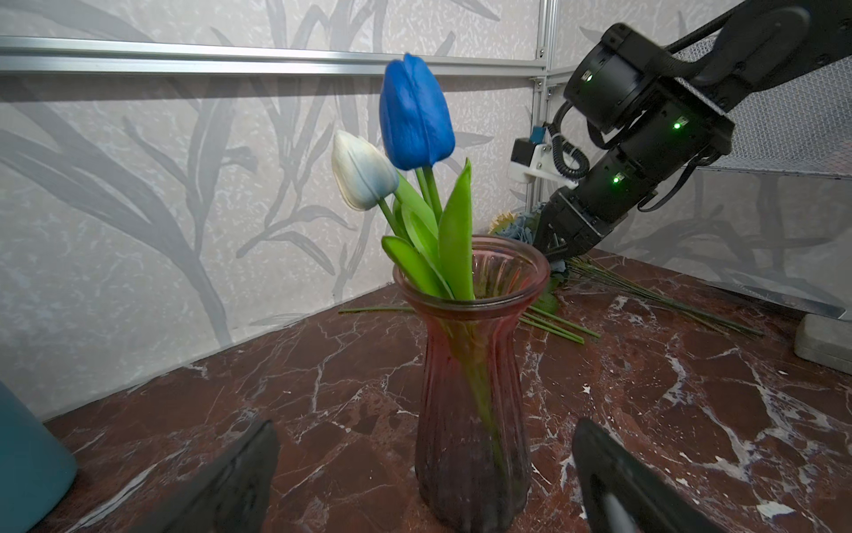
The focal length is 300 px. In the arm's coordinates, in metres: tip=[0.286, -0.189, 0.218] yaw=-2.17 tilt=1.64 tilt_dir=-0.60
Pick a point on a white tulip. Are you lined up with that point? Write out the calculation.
White tulip: pixel (365, 173)
Where the gripper would land, going straight down: below the image
Offset right in the image ≈ -0.028 m
Offset up in the image ≈ 0.107 m
Image right, in the arm's axes = (cos(yaw), sin(yaw)) = (cos(-2.17), sin(-2.17)) = (-0.564, -0.826)
Image up, in the arm's axes = (-sin(yaw), cos(yaw)) = (0.826, -0.564)
Move = offset right · image right + offset up · image up = -0.028 · (-0.564, -0.826) + 0.107 · (0.826, -0.564) = (0.104, -0.037) m
New position = tip + move = (0.286, -0.189) + (0.104, -0.037) = (0.390, -0.226) m
Distance to move = √(0.104² + (-0.037)²) = 0.110 m
Lined up (within 0.02 m)? 0.110 ≥ 0.02, so no
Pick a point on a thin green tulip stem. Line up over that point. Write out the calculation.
Thin green tulip stem: pixel (433, 193)
Where the gripper would land, going straight down: below the image
Offset right in the image ≈ 0.009 m
Offset up in the image ≈ 0.081 m
Image right, in the arm's axes = (cos(yaw), sin(yaw)) = (cos(-2.17), sin(-2.17)) = (-0.564, -0.826)
Image up, in the arm's axes = (-sin(yaw), cos(yaw)) = (0.826, -0.564)
Move = offset right · image right + offset up · image up = 0.009 · (-0.564, -0.826) + 0.081 · (0.826, -0.564) = (0.062, -0.053) m
New position = tip + move = (0.286, -0.189) + (0.062, -0.053) = (0.348, -0.242) m
Distance to move = √(0.062² + (-0.053)²) = 0.082 m
Lined up to begin with (within 0.02 m)? 0.082 ≥ 0.02, so no
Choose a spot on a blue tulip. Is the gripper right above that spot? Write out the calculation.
Blue tulip: pixel (418, 136)
Where the gripper would land, going straight down: below the image
Offset right in the image ≈ 0.004 m
Offset up in the image ≈ 0.056 m
Image right, in the arm's axes = (cos(yaw), sin(yaw)) = (cos(-2.17), sin(-2.17)) = (-0.564, -0.826)
Image up, in the arm's axes = (-sin(yaw), cos(yaw)) = (0.826, -0.564)
Move = offset right · image right + offset up · image up = 0.004 · (-0.564, -0.826) + 0.056 · (0.826, -0.564) = (0.044, -0.035) m
New position = tip + move = (0.286, -0.189) + (0.044, -0.035) = (0.330, -0.224) m
Distance to move = √(0.044² + (-0.035)²) = 0.056 m
Lined up (within 0.02 m)? 0.056 ≥ 0.02, so no
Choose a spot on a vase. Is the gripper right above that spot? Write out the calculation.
Vase: pixel (471, 454)
Where the gripper would land, going straight down: below the image
Offset right in the image ≈ 0.025 m
Offset up in the image ≈ 0.081 m
Image right, in the arm's axes = (cos(yaw), sin(yaw)) = (cos(-2.17), sin(-2.17)) = (-0.564, -0.826)
Image up, in the arm's axes = (-sin(yaw), cos(yaw)) = (0.826, -0.564)
Move = offset right · image right + offset up · image up = 0.025 · (-0.564, -0.826) + 0.081 · (0.826, -0.564) = (0.053, -0.066) m
New position = tip + move = (0.286, -0.189) + (0.053, -0.066) = (0.339, -0.255) m
Distance to move = √(0.053² + (-0.066)²) = 0.085 m
Lined up (within 0.02 m)? 0.085 ≥ 0.02, so no
